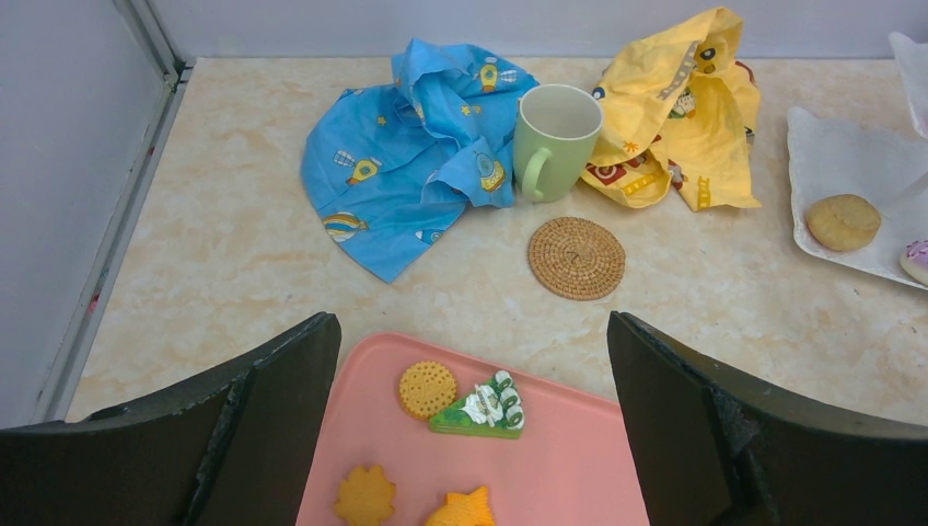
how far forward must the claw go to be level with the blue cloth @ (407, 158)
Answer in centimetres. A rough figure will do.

roughly 34 centimetres

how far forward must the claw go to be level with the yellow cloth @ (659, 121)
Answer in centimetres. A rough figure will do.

roughly 36 centimetres

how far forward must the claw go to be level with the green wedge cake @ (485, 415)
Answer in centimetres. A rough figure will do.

roughly 6 centimetres

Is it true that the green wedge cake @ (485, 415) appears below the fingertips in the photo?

yep

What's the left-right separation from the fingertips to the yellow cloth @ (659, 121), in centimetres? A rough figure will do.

20 centimetres right

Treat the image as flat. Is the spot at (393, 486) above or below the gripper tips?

below

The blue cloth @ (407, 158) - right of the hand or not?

nope

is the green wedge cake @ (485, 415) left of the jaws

nope

